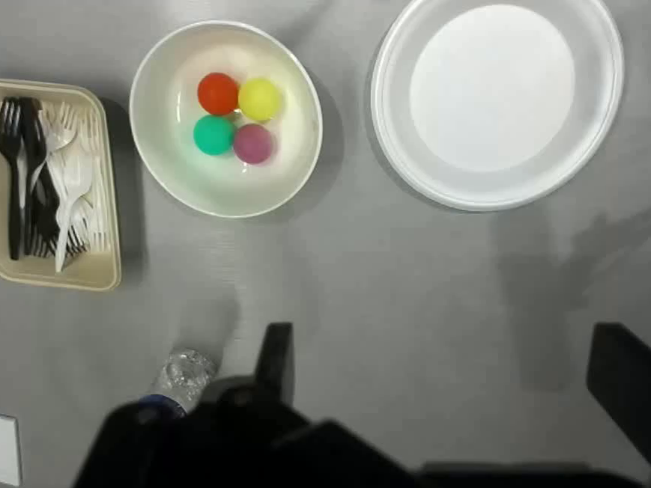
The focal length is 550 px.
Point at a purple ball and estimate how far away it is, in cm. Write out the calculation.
Pixel: (255, 144)
Edges: (253, 124), (253, 165)
Size in the image = 165 − 124 = 41 px
True size ≈ 3.9 cm
Distance from the camera = focal length × true size / size in the image = 550 × 3.9 / 41 = 52.3 cm
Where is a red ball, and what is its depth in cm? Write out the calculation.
Pixel: (217, 93)
Edges: (217, 72), (217, 115)
Size in the image = 115 − 72 = 43 px
True size ≈ 3.9 cm
Distance from the camera = focal length × true size / size in the image = 550 × 3.9 / 43 = 49.9 cm
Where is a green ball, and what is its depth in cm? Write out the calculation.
Pixel: (214, 135)
Edges: (192, 132), (233, 138)
Size in the image = √((233 − 192)² + (138 − 132)²) = 41 px
True size ≈ 3.9 cm
Distance from the camera = focal length × true size / size in the image = 550 × 3.9 / 41 = 52.3 cm
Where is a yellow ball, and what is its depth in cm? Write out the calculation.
Pixel: (260, 99)
Edges: (260, 77), (260, 123)
Size in the image = 123 − 77 = 46 px
True size ≈ 4.1 cm
Distance from the camera = focal length × true size / size in the image = 550 × 4.1 / 46 = 49.0 cm
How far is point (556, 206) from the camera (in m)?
0.571
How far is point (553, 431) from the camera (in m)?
0.693
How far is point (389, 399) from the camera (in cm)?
69.8
